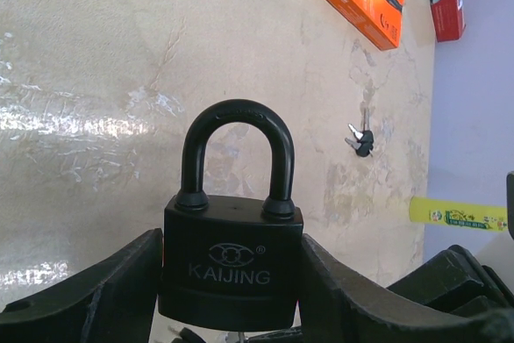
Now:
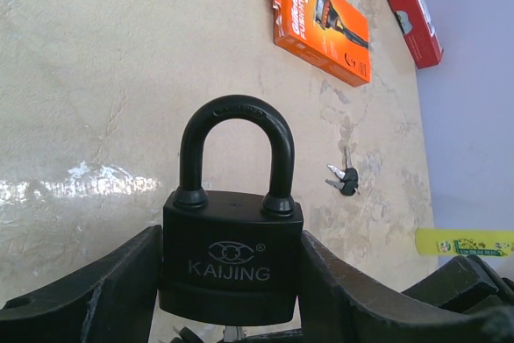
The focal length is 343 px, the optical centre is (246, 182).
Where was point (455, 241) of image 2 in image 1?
[447, 212]
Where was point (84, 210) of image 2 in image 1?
[140, 135]
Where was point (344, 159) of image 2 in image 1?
[363, 120]
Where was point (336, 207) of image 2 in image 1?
[350, 166]
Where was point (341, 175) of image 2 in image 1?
[359, 135]
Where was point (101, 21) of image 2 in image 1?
out of view
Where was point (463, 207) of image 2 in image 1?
[456, 182]
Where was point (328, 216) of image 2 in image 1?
[342, 173]
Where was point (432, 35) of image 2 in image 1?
[459, 8]
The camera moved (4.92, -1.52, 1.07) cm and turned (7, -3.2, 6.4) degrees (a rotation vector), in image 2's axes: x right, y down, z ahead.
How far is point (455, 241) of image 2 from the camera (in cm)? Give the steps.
In image 1: (447, 212)
Lens distortion: small
Without the rotation = (447, 212) rotated by (-7, 3.2, -6.4) degrees = (481, 232)
Shift in x = 481 − 455 = 26 px
Pixels from centre = 481 − 246 = 235 px
Depth = (focal length × move right − pixels from centre × move ahead) ÷ shift = (343 × 4.92 − 235 × 1.07) ÷ 26 = (1687.56 − 251.45) ÷ 26 = 1436.11 ÷ 26 = 55.2 cm
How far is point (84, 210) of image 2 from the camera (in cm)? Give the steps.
In image 1: (140, 135)
Lens distortion: small
Without the rotation = (140, 135) rotated by (-7, 3.2, -6.4) degrees = (159, 188)
Shift in x = 159 − 84 = 75 px
Pixels from centre = 159 − 246 = -87 px
Depth = (focal length × move right − pixels from centre × move ahead) ÷ shift = (343 × 4.92 − (-87) × 1.07) ÷ 75 = (1687.56 − (-93.09)) ÷ 75 = 1780.65 ÷ 75 = 23.7 cm
